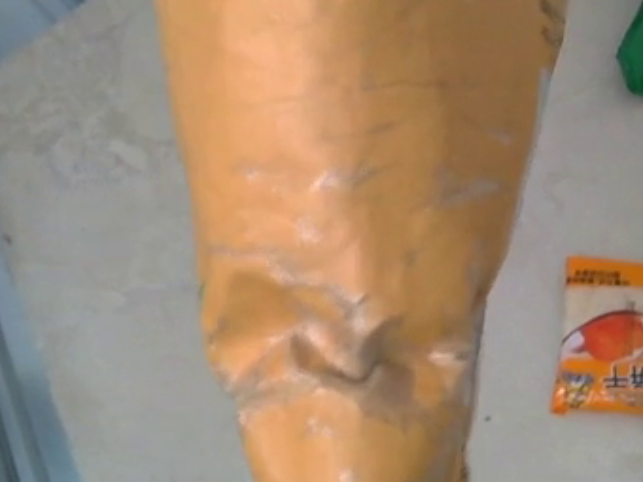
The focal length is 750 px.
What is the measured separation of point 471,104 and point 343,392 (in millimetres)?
30

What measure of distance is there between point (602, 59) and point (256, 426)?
41.8cm

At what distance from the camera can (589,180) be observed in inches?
15.59

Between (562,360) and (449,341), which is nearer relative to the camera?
(449,341)

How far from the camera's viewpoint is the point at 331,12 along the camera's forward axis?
6.8cm

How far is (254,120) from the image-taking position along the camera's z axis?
0.239 feet

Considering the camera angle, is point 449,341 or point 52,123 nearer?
point 449,341

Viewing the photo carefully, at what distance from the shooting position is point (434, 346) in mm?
70

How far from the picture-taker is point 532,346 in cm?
36.2

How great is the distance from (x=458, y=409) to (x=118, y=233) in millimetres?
453

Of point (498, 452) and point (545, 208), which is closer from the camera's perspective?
point (498, 452)

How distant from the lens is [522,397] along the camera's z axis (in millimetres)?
352

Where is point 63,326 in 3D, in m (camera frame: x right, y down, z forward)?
(-0.160, 0.053, 0.475)

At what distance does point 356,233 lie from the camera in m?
0.068

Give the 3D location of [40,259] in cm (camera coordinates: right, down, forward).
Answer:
(-18.7, 1.2, 51.0)

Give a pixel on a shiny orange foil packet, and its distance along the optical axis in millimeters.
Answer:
(337, 150), 68 millimeters

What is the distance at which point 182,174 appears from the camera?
1.651ft
